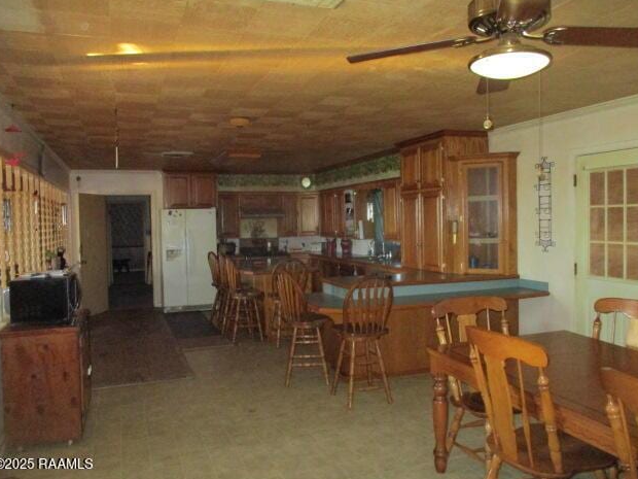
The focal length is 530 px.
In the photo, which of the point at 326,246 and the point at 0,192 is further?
the point at 326,246

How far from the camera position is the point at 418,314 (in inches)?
188

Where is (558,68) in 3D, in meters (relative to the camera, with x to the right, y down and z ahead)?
(1.46, -1.04, 3.26)

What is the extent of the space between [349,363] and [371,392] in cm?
37

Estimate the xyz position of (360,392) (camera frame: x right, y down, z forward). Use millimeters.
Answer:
(334, 1230, 4283)

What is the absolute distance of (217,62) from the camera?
296cm

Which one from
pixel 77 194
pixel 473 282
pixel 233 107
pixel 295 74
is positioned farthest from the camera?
pixel 77 194

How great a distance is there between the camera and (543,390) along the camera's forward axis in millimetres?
1992

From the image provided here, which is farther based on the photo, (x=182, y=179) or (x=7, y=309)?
(x=182, y=179)

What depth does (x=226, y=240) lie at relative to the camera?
915 cm

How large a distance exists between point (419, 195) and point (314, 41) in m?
3.47

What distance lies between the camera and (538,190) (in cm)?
509

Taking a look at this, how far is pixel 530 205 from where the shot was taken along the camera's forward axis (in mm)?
5207

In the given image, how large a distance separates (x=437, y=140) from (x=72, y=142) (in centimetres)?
380

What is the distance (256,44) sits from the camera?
8.81 ft

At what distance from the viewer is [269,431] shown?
3559 millimetres

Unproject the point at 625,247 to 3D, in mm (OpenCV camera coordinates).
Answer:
(2433, 65, 4247)

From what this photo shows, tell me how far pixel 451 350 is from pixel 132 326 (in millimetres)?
5450

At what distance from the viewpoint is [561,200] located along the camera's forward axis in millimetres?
4828

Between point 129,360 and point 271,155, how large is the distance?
10.1ft

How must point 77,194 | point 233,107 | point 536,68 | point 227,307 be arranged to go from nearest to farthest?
1. point 536,68
2. point 233,107
3. point 227,307
4. point 77,194

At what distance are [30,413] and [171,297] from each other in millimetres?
5003

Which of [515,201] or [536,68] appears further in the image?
[515,201]
